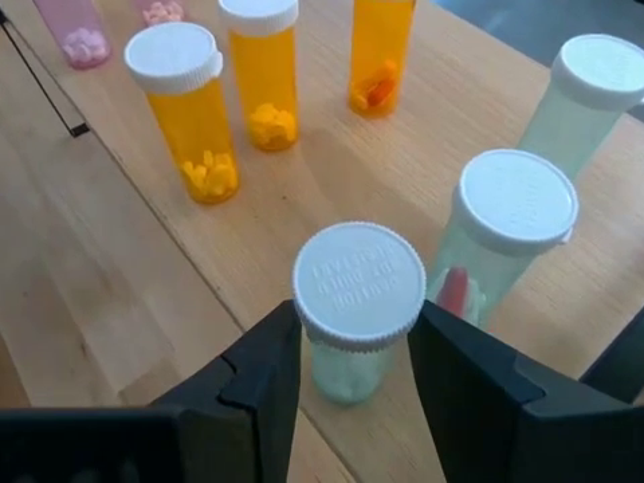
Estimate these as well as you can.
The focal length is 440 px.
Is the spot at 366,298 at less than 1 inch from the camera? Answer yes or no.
no
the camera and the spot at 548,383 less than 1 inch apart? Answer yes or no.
no
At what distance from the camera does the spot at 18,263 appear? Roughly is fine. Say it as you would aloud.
thirteen inches
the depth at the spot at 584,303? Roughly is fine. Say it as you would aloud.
six inches
